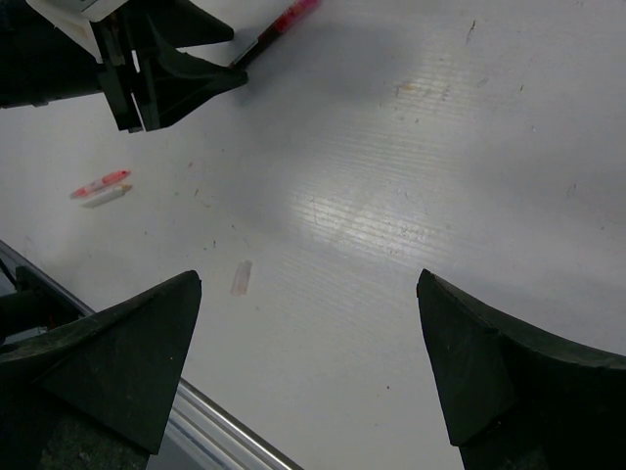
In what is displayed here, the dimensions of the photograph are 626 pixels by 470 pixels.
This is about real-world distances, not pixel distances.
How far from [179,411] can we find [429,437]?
1.047 feet

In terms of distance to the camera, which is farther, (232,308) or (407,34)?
(232,308)

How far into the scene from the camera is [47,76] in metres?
0.21

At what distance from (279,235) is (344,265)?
65mm

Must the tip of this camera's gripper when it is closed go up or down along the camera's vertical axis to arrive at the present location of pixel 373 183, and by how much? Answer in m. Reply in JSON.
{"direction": "up", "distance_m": 0.052}

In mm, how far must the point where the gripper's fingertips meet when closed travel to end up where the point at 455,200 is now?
127

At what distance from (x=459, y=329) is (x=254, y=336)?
28.4cm

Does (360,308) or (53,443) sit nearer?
(53,443)

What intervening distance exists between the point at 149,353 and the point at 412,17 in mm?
227

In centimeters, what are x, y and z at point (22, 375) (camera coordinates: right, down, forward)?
(-4.9, 2.3, 6.2)

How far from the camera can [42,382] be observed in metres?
0.07

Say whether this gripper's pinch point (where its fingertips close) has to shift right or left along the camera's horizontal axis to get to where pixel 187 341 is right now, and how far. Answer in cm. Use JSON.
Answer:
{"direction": "left", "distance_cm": 4.2}

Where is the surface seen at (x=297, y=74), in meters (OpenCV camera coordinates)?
(-0.017, -0.116, 0.280)

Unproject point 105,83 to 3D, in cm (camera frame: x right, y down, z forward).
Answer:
(-12.1, -8.4, 21.4)

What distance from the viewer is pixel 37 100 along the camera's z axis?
22.0cm

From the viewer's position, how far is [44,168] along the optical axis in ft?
1.82

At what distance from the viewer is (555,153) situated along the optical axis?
0.20 metres

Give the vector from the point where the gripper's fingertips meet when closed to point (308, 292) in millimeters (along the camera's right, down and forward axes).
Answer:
(-5, 29, 163)

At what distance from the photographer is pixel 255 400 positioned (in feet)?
1.23

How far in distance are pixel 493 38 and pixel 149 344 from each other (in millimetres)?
219

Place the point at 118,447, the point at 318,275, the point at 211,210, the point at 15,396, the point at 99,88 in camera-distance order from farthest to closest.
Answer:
the point at 211,210 > the point at 318,275 > the point at 99,88 > the point at 118,447 > the point at 15,396

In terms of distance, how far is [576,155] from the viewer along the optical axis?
194mm

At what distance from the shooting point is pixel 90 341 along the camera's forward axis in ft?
0.27

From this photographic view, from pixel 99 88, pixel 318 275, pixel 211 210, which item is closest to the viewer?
pixel 99 88

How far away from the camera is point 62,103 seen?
1.601 feet

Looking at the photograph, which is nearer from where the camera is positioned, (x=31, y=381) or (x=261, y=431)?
(x=31, y=381)

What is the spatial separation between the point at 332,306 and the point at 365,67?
0.17m
